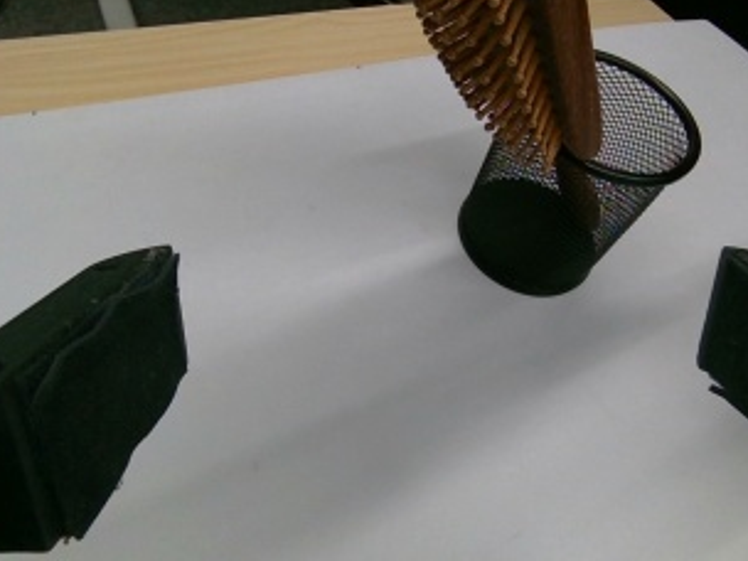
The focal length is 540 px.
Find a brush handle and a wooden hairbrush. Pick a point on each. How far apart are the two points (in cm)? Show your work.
Brush handle: at (572, 11), depth ≈ 13.7 cm
Wooden hairbrush: at (505, 18), depth ≈ 13.8 cm
Offset in the image plane ≈ 1.7 cm
Depth offset = 13.8 - 13.7 = 0.1 cm
Distance = sqrt(offset in the image plane^2 + depth offset^2) = sqrt(1.7^2 + 0.1^2) = 1.7 cm
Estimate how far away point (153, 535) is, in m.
0.195
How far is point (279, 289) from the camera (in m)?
0.264
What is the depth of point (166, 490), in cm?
20.4
